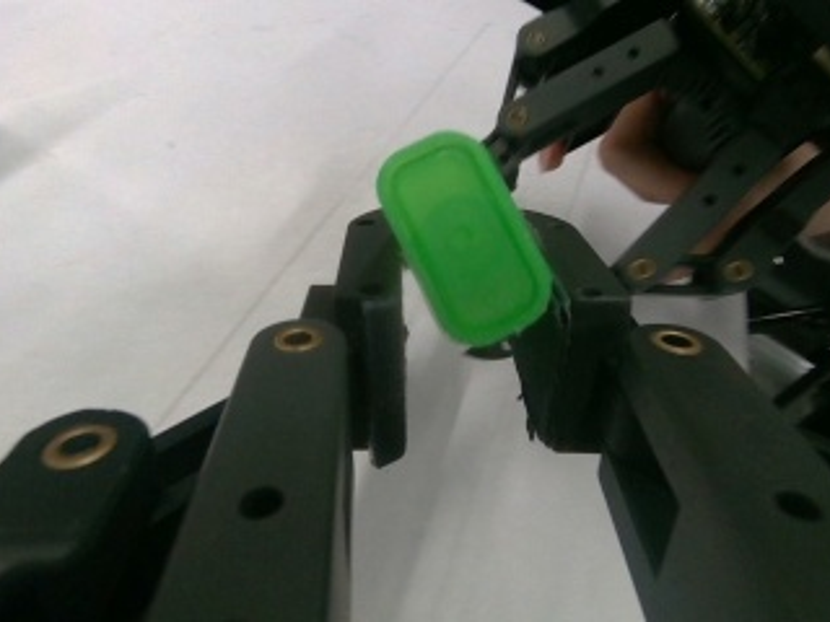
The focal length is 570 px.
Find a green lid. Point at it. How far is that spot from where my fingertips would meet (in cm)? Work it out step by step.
Where the fingertips would meet: pixel (442, 286), depth ≈ 10.8 cm
Green lid: pixel (473, 252), depth ≈ 8.4 cm
Forward = object depth - fingertip depth = 8.4 - 10.8 = -2.4 cm
Right of the fingertips ≈ 0.4 cm
Down from the fingertips ≈ -0.4 cm
Total distance = √(forward² + right² + down²) = √((-2.4)² + 0.4² + (-0.4)²) = 2.5 cm
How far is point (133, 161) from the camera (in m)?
0.203
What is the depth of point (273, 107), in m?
0.246
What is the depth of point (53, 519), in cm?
5.2
